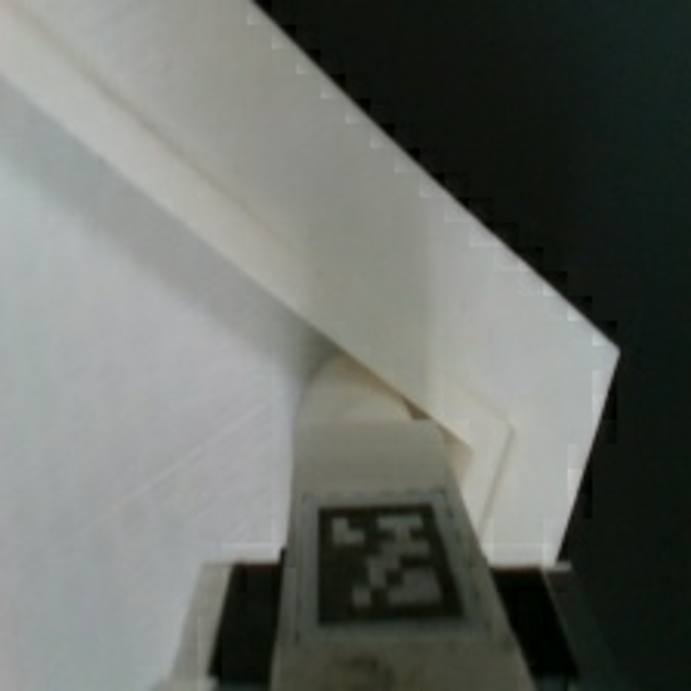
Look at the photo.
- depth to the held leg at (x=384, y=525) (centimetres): 7
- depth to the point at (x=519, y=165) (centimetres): 14
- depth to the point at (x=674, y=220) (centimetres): 15
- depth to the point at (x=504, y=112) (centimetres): 13
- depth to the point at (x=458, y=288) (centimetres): 11
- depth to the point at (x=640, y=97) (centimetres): 14
